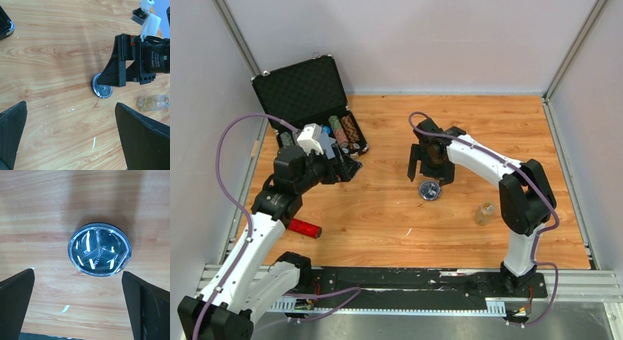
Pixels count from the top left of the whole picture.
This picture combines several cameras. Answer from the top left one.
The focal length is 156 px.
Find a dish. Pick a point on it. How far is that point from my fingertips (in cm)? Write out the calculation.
Where the fingertips would meet: at (70, 105), depth: about 14.9 cm
Dish: at (102, 90), depth: about 44.0 cm
Forward = object depth - fingertip depth = 44.0 - 14.9 = 29.1 cm
Right of the fingertips: about 8.5 cm
Down from the fingertips: about -0.8 cm
Straight-line distance = sqrt(forward^2 + right^2 + down^2) = sqrt(29.1^2 + 8.5^2 + (-0.8)^2) = 30.3 cm
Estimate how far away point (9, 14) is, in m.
0.362
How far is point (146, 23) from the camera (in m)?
0.299
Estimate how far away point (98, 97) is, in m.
0.442
